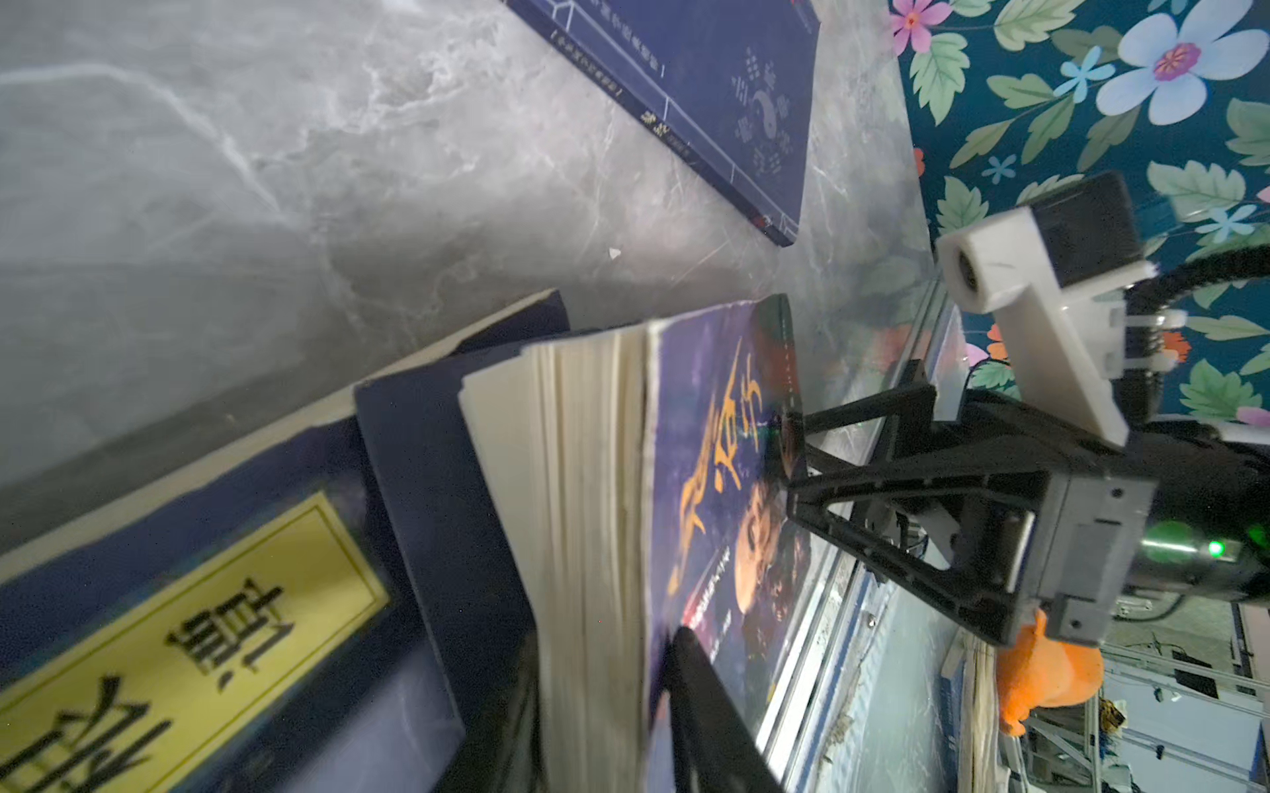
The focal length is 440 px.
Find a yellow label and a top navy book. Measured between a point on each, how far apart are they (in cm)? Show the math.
Yellow label: pixel (129, 708), depth ≈ 7.3 cm
Top navy book: pixel (708, 67), depth ≈ 19.8 cm
Offset across the image ≈ 22.4 cm
Depth offset = 19.8 - 7.3 = 12.5 cm
Straight-line distance = √(offset across the image² + depth offset²) = √(22.4² + 12.5²) = 25.7 cm
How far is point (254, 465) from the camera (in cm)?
8.4
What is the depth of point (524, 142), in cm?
14.6
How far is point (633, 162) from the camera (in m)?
0.180
